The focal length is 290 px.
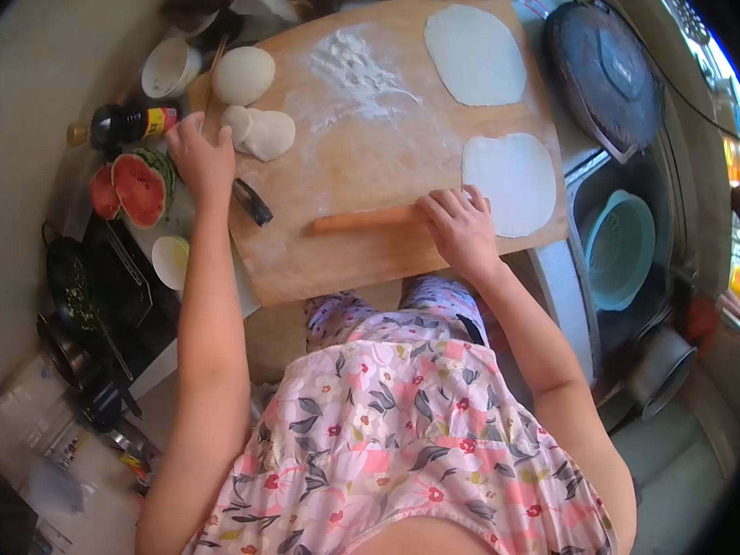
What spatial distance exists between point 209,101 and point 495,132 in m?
0.456

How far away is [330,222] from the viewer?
15.95 inches

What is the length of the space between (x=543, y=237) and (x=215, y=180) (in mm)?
492

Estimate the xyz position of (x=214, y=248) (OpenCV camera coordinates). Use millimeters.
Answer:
(-173, -32, 282)

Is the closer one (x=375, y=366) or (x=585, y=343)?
(x=375, y=366)

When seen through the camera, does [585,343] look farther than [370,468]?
Yes

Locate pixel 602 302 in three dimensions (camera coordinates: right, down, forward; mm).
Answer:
(679, 72, 618)

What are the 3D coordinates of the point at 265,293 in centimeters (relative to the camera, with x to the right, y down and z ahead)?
(-18.6, 2.9, 48.2)

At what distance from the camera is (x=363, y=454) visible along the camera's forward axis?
190 millimetres

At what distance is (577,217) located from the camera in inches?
21.54

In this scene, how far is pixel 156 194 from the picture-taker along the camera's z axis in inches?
14.59

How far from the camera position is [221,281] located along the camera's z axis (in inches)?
11.31

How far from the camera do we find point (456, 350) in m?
0.286

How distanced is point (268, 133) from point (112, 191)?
38.3 cm

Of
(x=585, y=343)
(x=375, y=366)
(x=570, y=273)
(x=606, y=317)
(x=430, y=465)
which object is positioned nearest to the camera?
(x=430, y=465)

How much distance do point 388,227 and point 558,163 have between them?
30.6 centimetres

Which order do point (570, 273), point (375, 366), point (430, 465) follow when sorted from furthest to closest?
point (570, 273)
point (375, 366)
point (430, 465)

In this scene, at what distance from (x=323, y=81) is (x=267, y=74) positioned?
84 millimetres

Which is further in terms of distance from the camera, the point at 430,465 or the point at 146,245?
the point at 146,245

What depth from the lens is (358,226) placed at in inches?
16.00

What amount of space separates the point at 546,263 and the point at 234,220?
579 mm

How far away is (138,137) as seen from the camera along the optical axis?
0.311m

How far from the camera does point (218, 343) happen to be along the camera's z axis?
0.273 meters
